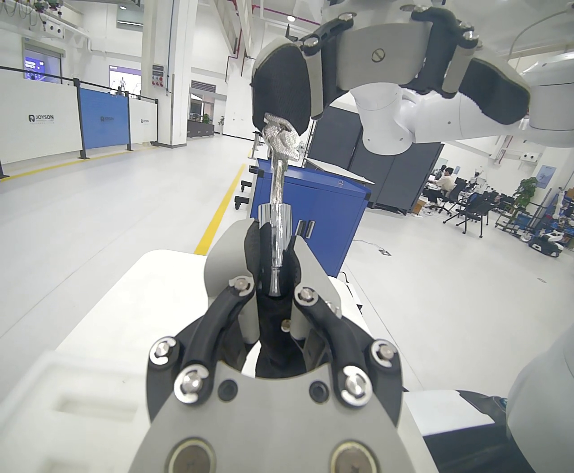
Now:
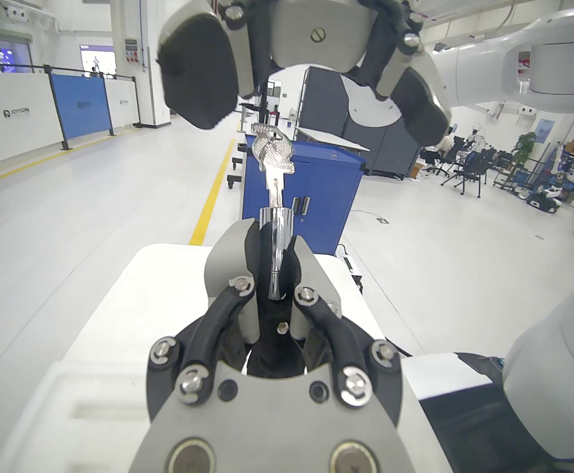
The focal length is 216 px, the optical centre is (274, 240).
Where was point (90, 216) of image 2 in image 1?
[97, 223]
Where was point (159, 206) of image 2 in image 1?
[166, 219]
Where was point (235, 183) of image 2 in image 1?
[242, 205]
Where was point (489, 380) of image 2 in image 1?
[492, 420]
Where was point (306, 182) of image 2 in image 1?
[311, 207]
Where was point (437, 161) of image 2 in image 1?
[439, 200]
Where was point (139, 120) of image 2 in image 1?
[156, 139]
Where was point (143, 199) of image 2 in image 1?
[151, 212]
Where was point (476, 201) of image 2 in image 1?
[477, 240]
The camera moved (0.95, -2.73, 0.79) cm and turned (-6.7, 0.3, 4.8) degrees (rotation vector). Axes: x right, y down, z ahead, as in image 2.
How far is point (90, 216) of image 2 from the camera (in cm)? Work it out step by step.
In image 1: (97, 223)
Lens distortion: too large to triangulate
Depth by eye ~ 176.3 cm
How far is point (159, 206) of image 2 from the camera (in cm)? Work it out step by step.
In image 1: (166, 219)
Lens distortion: small
Without the rotation = (166, 219) rotated by (6.7, -0.3, -4.8) degrees = (160, 202)
Parallax in y = 202 - 206 = -4 px, too small to triangulate
Depth by eye ~ 208.0 cm
